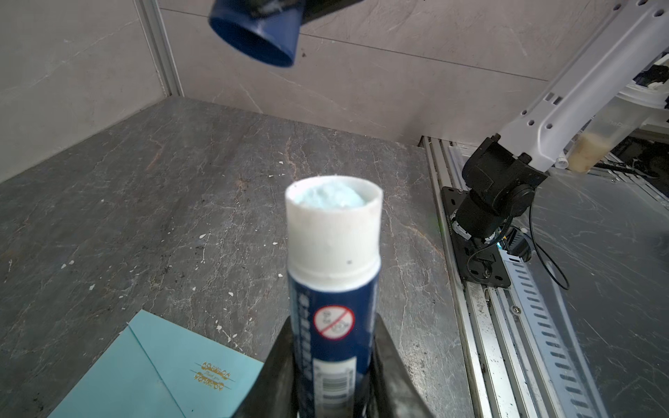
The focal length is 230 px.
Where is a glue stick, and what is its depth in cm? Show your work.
Position in the image: (347, 301)
Edges: (290, 296), (376, 296)
Size in the image = 376 - 290 = 86 px
Real size ≈ 2.2 cm
Distance = focal length * real size / size in the image = 230 * 2.2 / 86 = 5.9 cm
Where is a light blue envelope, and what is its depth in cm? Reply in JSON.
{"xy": [163, 372], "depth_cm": 22.6}
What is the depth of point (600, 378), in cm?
26.9
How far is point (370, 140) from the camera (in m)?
0.60
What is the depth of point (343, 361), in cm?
6.4
